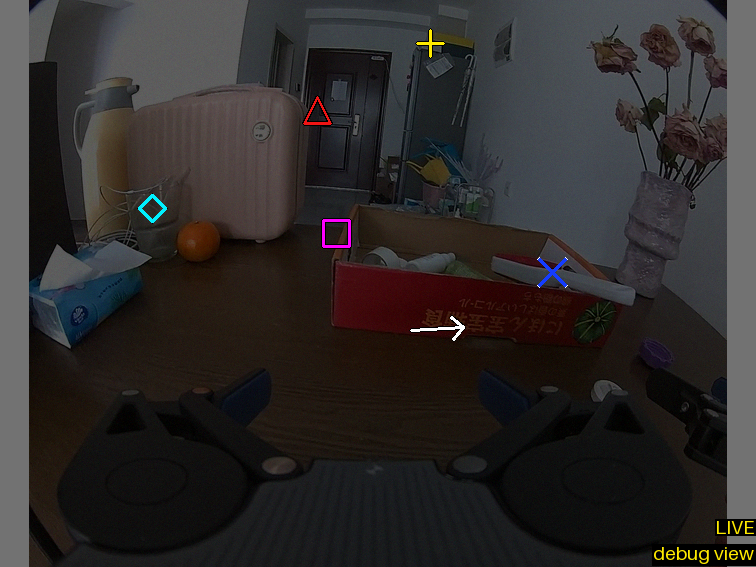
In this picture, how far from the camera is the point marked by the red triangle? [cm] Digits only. 404.5
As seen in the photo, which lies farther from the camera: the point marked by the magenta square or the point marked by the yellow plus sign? point marked by the yellow plus sign
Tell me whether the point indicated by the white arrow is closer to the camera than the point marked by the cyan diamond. Yes.
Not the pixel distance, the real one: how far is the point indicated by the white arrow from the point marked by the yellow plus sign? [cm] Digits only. 330.8
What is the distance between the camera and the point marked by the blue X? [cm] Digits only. 31.9
